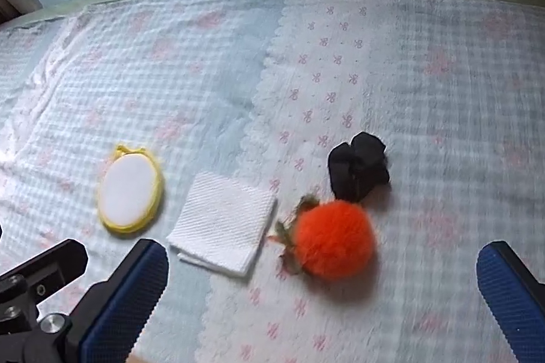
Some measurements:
Left or right: which direction should I push the black scrunchie to widen its gap from the photo's centre line? Answer in JSON.
=> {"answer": "right"}
If a hand at the photo's centre retreats from the black scrunchie, does it go left or right? Answer in JSON.
=> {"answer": "left"}
